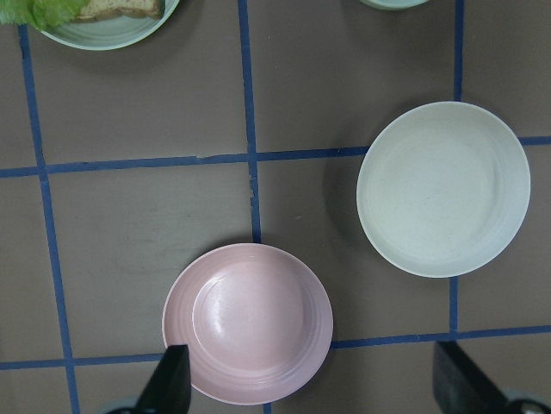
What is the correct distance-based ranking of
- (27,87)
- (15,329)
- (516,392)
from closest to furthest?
(27,87) < (15,329) < (516,392)

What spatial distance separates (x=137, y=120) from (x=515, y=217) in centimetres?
45.5

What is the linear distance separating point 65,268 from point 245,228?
224 millimetres

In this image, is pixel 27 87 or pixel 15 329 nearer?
pixel 27 87

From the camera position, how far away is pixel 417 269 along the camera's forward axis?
47.3cm

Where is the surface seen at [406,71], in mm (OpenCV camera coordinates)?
(147, -156, 460)

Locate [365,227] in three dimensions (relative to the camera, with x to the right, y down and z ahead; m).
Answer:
(0.099, 0.024, 0.458)

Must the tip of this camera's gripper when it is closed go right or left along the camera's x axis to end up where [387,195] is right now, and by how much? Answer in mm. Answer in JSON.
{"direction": "right", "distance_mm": 117}

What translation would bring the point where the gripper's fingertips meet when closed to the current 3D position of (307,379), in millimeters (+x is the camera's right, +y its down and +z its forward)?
(23, 155, 329)

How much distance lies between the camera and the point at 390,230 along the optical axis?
1.570 ft

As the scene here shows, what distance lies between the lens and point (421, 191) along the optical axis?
1.556 ft

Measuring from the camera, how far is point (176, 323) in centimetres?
48.9

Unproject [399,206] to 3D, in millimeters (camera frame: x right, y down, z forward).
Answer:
(144, 0, 476)

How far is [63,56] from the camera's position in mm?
445

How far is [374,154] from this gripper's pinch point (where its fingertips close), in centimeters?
33.2

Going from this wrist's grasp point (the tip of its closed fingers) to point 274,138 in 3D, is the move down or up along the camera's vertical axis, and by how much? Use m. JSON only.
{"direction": "up", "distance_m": 0.138}

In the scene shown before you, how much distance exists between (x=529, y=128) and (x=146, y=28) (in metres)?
0.455

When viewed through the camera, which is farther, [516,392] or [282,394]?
[516,392]

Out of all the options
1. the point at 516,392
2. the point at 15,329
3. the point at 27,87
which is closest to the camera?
the point at 27,87

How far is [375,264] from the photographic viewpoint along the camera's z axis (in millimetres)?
495

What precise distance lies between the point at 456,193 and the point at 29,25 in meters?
0.524

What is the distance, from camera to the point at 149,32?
421 mm

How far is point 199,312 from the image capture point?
494mm

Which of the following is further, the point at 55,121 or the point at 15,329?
the point at 15,329

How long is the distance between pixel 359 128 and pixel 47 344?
46.7 centimetres

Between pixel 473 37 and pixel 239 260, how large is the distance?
377 mm

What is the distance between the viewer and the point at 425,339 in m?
0.512
